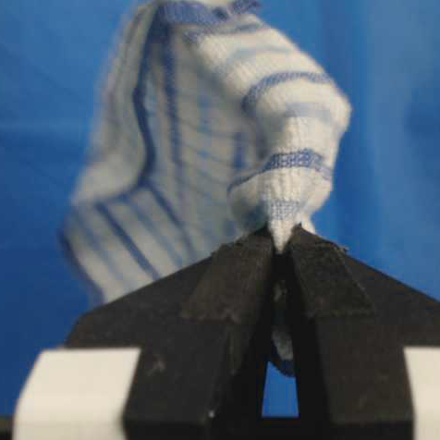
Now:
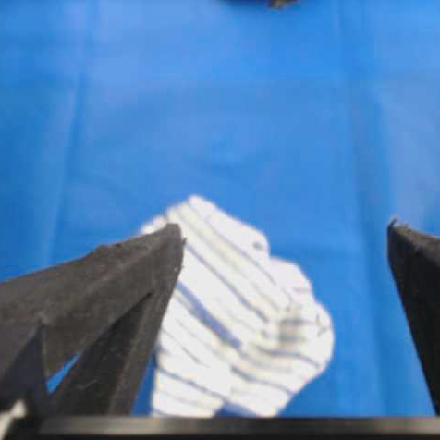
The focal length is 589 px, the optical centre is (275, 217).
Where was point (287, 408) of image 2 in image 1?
hidden
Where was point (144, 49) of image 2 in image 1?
out of view
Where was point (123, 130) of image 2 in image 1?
out of view
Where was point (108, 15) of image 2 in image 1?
out of view
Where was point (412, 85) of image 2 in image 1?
out of view
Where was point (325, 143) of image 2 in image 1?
out of view
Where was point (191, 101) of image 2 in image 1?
out of view
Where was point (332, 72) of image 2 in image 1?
out of view
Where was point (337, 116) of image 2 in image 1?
out of view
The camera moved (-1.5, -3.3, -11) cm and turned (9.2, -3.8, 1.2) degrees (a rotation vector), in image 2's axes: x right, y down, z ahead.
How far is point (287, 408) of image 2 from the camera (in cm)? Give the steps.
Same point in image 1: hidden, so can't triangulate
Depth: about 45.1 cm
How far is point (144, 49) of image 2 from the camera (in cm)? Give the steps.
Same point in image 1: out of view, so can't triangulate
Depth: about 61.0 cm
